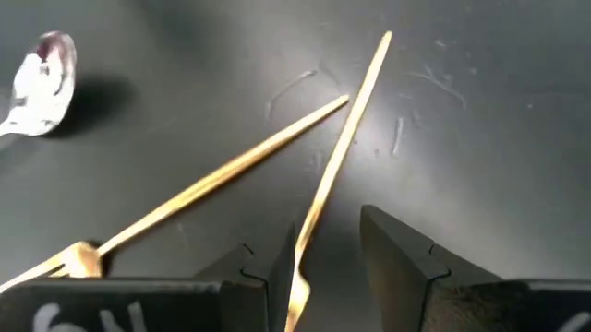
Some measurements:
What is the Euclidean distance from the gripper fingertips to the silver spoon seen at (42, 68)? Report lengths in centimetres. ~18.7 cm
